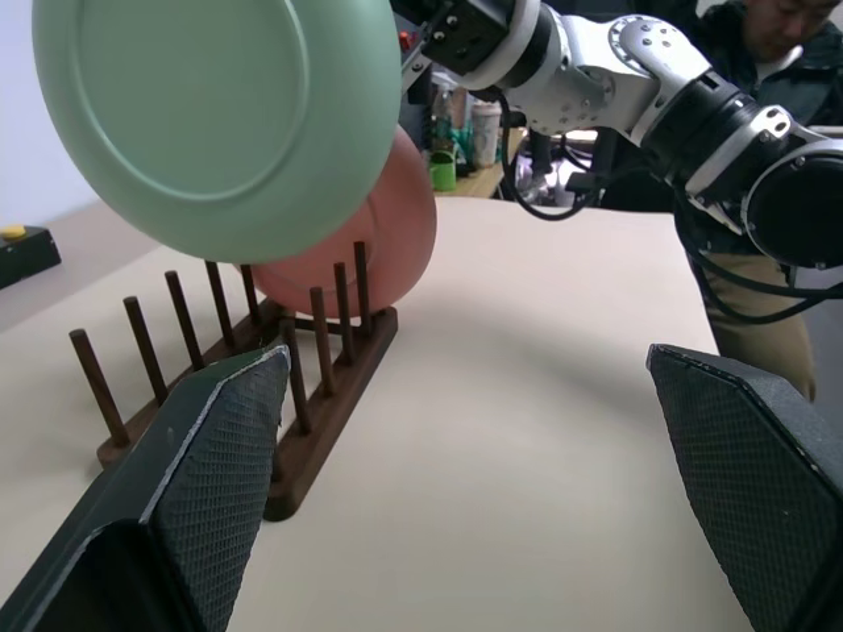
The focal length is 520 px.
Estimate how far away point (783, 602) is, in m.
0.065
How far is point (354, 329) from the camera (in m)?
0.400
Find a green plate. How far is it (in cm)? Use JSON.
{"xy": [299, 95], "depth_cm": 19.4}
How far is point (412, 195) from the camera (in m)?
0.349
